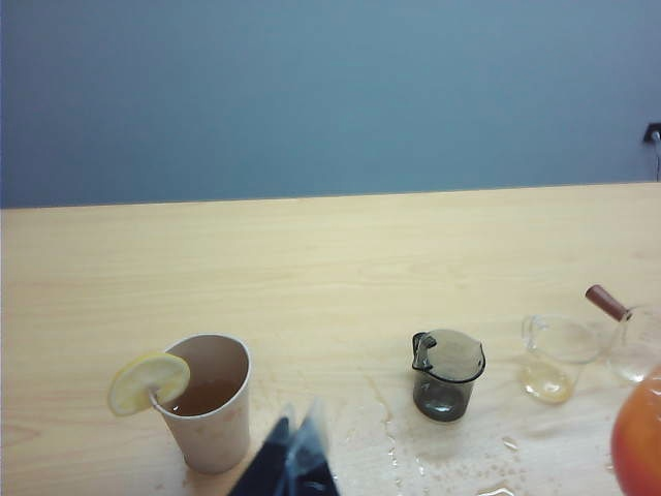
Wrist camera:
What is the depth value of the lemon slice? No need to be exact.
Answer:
327mm
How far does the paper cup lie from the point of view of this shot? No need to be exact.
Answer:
320mm
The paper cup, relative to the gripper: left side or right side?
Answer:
left
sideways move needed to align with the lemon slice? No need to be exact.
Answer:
125mm to the left
